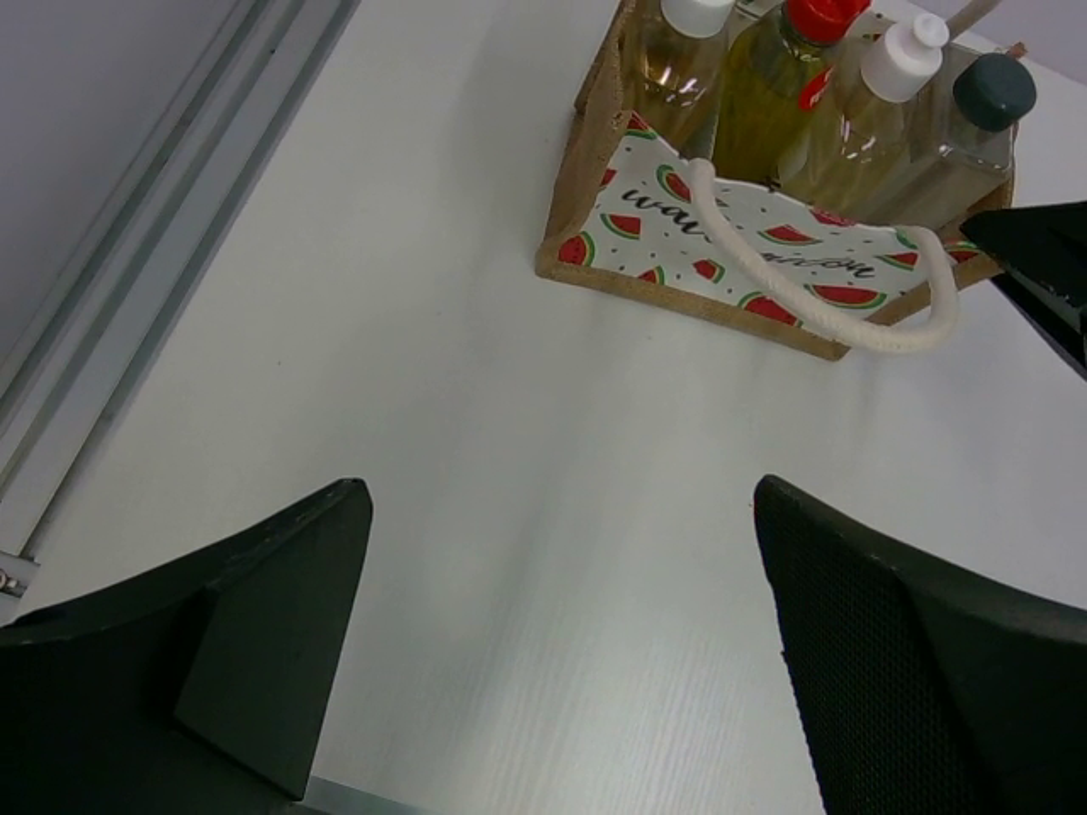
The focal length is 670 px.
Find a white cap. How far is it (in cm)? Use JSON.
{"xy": [904, 58], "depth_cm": 29.9}
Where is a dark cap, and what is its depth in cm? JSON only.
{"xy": [994, 89], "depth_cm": 30.5}
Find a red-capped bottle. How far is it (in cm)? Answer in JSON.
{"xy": [775, 75], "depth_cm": 30.6}
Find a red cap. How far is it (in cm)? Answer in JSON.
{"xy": [812, 26], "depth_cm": 28.4}
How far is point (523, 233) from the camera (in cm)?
44.0
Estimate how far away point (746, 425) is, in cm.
43.6
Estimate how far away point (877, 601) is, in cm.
9.2
